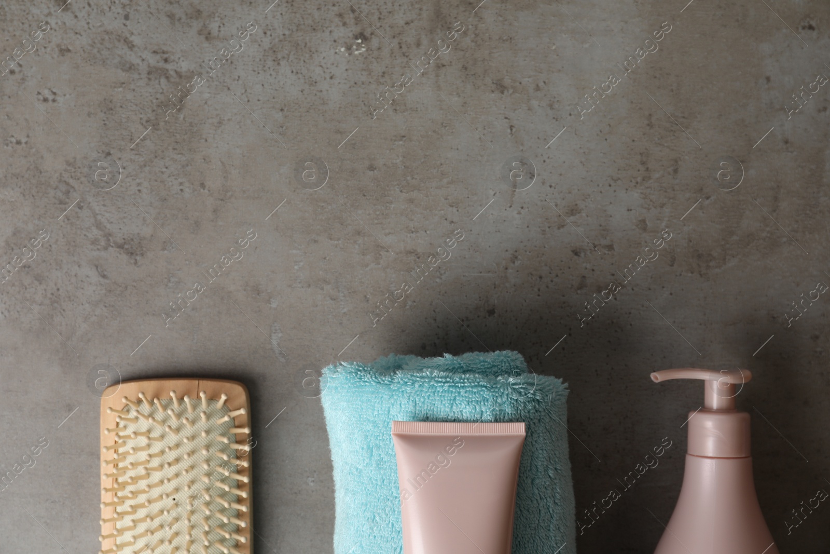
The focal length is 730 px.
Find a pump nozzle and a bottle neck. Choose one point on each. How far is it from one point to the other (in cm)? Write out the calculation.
Pump nozzle: at (713, 383), depth ~ 34.8 cm
Bottle neck: at (719, 433), depth ~ 34.1 cm
Offset across the image ~ 2.2 cm
Depth offset = 34.8 - 34.1 = 0.7 cm
Straight-line distance = sqrt(offset across the image**2 + depth offset**2) = sqrt(2.2**2 + 0.7**2) = 2.3 cm
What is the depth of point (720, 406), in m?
0.348
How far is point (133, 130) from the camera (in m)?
0.395
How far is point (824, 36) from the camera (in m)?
0.393
